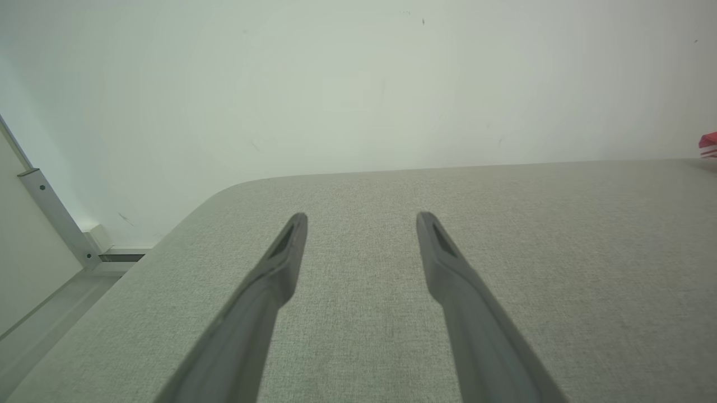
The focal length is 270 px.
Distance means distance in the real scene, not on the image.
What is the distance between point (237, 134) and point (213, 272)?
1.583 ft

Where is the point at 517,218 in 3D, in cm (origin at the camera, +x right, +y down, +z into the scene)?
(18.8, 0.5, 32.1)

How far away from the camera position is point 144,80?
2.070 ft

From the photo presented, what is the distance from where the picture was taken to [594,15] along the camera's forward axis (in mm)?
504

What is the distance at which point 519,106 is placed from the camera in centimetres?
59.6

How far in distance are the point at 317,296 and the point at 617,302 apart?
256 millimetres

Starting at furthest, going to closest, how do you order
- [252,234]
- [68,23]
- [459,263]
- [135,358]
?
[68,23], [252,234], [135,358], [459,263]

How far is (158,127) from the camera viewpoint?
68.4cm

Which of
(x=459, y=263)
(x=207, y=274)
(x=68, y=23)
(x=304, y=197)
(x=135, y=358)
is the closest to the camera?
(x=459, y=263)

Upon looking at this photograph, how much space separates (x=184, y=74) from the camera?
61.8cm

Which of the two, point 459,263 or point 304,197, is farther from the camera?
point 304,197

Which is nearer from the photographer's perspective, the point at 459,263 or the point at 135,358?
the point at 459,263

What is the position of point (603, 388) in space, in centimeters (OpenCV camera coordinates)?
(16.3, 11.6, 17.2)

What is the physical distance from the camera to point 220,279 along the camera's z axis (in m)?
0.289

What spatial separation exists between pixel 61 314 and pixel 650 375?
124.7 cm

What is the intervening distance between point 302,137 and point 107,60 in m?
0.497

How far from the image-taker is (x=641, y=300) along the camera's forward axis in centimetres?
21.6

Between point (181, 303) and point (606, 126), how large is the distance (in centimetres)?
86.3

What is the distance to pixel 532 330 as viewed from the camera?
20.7 cm

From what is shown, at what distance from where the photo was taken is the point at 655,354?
0.182 metres

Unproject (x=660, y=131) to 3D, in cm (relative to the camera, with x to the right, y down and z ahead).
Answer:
(70.1, -19.1, 59.3)

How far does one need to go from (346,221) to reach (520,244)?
0.649 feet

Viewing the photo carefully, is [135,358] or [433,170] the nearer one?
[135,358]
